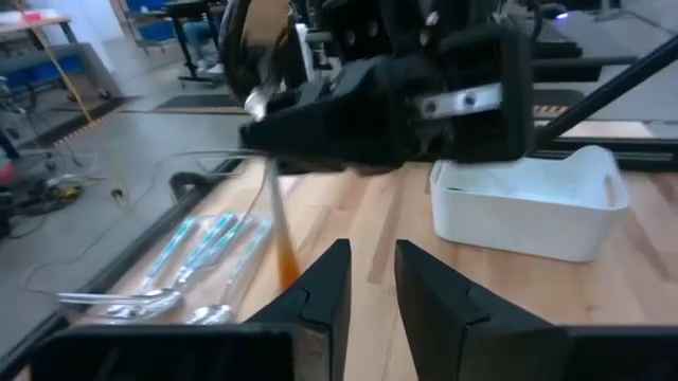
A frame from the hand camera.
- If the end effector travels 40 cm straight along where it's pointed, does it stop short of the white rectangular plastic tray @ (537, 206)? Write 1 for yes and 0 for no.
- 0
- Identify whether the white rectangular plastic tray is left or right of the gripper in the image. Use a full sentence.
- Aligning the TCP with the white rectangular plastic tray requires a shift to the right.
